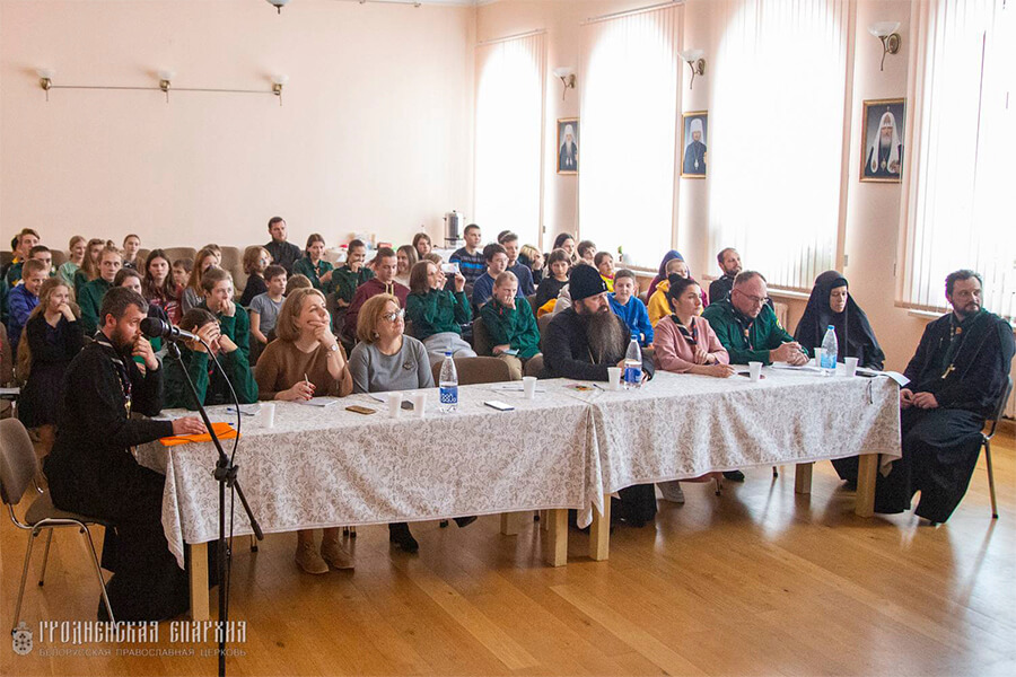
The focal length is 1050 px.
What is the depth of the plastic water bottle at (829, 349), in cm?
569.5
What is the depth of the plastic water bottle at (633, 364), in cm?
504.7
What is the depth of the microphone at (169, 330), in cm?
302.4
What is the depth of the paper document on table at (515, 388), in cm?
508.0
